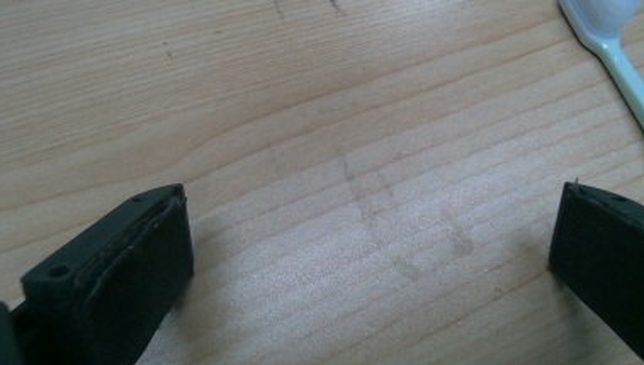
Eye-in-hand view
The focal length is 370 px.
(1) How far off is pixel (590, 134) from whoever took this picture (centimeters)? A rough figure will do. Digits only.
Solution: 11
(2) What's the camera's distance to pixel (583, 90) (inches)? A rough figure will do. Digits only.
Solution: 5
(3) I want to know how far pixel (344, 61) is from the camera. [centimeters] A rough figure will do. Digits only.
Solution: 13
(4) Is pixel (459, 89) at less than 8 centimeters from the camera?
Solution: No
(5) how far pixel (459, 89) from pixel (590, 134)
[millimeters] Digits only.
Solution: 42
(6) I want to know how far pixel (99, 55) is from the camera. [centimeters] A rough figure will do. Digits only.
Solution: 13
